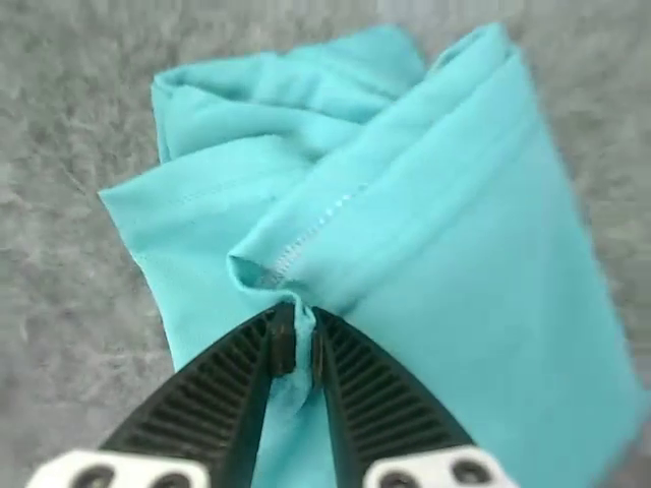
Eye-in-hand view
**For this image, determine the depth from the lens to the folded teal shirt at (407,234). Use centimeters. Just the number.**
13.4

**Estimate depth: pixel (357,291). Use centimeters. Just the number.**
13.7

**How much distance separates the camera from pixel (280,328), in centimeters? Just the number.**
11.9

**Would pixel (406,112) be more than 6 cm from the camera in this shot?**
yes

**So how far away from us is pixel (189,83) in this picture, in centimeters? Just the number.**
13.0

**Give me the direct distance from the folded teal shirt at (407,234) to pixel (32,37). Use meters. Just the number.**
0.122

